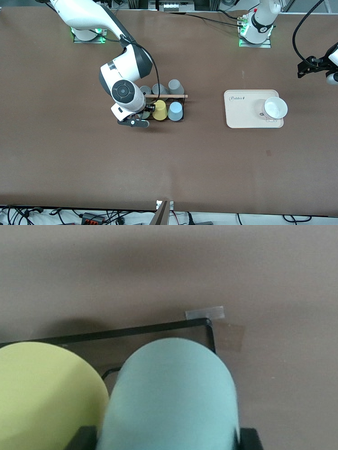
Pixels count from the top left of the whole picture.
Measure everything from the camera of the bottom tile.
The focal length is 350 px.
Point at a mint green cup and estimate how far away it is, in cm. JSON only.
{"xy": [164, 442], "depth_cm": 12.5}
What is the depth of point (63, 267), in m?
0.267
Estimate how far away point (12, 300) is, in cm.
27.5
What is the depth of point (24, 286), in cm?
27.1
